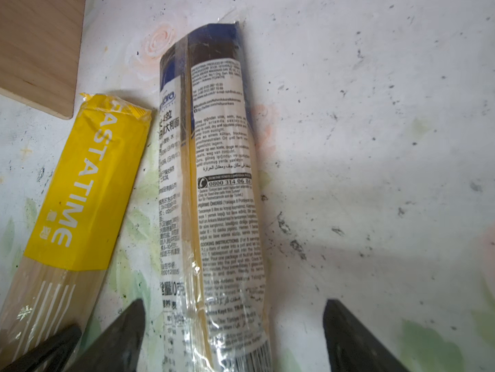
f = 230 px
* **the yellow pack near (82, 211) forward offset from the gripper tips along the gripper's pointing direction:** 102 mm
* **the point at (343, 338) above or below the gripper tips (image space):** Below
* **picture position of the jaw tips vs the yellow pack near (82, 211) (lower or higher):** Lower
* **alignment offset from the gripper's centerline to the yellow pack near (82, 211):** Left: 126 mm, then down: 21 mm
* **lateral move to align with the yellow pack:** Left: 126 mm
